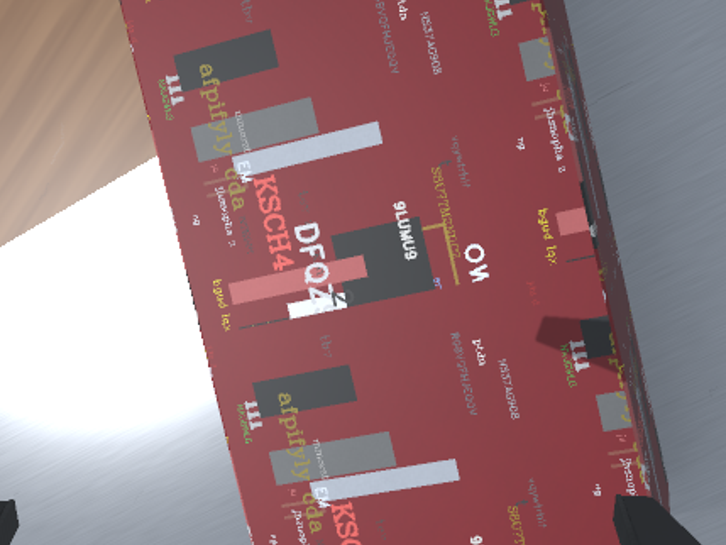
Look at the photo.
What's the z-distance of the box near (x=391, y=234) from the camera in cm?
Depth: 23.7cm.

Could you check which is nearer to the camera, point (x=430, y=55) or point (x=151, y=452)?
Point (x=430, y=55) is closer.

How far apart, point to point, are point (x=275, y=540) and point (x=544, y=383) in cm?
Estimated: 7.9cm.

